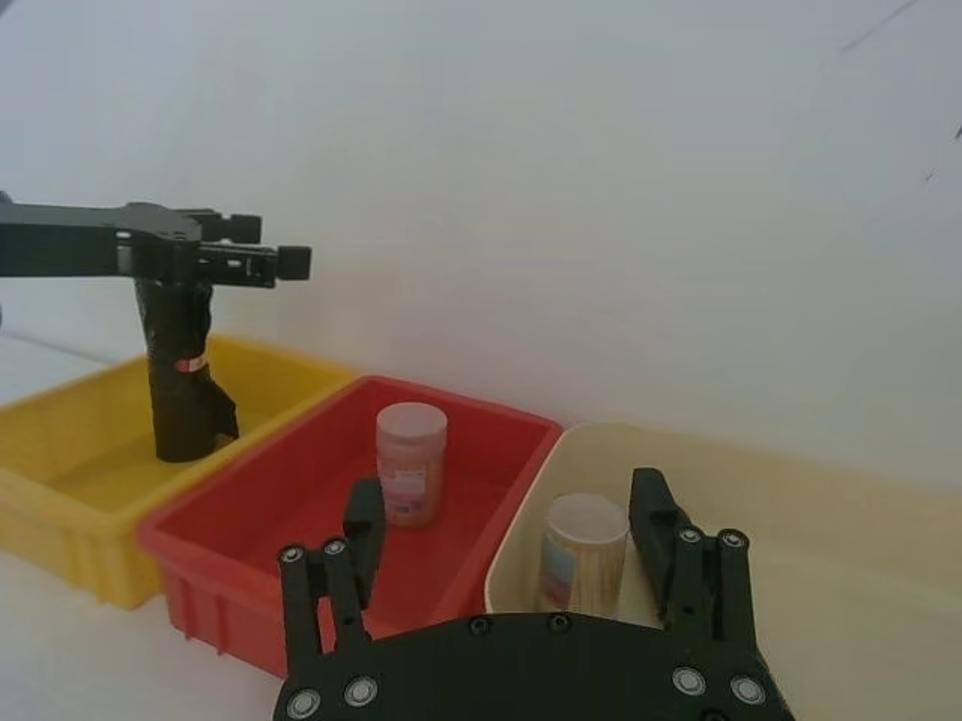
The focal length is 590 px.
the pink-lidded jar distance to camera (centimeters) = 41.6
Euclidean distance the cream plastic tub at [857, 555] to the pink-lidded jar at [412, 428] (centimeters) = 34.0
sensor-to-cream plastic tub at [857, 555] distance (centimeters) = 43.2
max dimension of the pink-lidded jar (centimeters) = 9.0
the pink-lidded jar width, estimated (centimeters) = 4.6
